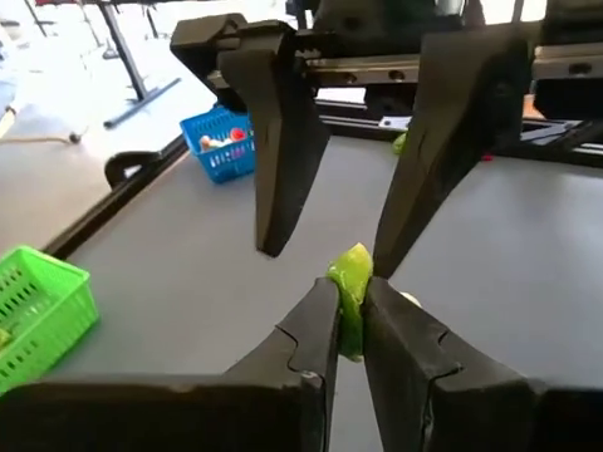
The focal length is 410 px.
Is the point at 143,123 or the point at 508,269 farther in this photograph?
the point at 143,123

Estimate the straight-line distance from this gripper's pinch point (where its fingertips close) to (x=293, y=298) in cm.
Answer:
28.6

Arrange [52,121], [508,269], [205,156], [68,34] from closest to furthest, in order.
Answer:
[508,269], [205,156], [52,121], [68,34]

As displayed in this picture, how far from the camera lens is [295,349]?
68 millimetres

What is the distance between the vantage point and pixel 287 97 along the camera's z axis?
0.160 m

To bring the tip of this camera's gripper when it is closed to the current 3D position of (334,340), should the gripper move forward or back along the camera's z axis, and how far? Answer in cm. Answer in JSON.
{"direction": "back", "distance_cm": 2.8}

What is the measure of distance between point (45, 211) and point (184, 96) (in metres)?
1.345

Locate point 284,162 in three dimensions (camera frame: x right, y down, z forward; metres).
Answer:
(-0.006, -0.024, 0.157)

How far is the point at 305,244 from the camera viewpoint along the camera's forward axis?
0.442 meters

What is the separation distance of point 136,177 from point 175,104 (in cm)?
261.6

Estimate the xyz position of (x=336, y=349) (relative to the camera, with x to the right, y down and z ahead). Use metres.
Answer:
(0.007, 0.026, 0.084)

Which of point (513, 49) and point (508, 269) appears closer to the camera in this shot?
point (513, 49)

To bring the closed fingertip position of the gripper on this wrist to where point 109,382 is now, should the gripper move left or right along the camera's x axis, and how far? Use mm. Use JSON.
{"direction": "left", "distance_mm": 30}

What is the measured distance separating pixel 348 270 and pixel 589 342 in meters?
0.312

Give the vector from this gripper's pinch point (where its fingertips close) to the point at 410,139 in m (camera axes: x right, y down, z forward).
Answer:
(0.022, -0.048, 0.020)

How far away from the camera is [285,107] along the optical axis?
15.9 centimetres

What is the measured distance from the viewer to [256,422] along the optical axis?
3.5 cm

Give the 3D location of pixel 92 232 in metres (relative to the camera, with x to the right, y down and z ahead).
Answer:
(-0.261, 0.009, 0.512)

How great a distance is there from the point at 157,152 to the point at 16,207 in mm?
2154

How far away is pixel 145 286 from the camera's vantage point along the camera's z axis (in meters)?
0.431

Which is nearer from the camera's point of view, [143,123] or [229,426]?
[229,426]

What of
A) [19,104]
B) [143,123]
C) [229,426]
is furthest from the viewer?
[19,104]

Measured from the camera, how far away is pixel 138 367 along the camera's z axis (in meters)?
0.358

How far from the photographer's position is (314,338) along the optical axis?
72 millimetres

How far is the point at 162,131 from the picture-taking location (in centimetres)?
268.8

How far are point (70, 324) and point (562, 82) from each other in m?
0.406

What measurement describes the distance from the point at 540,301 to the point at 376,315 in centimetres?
32.4
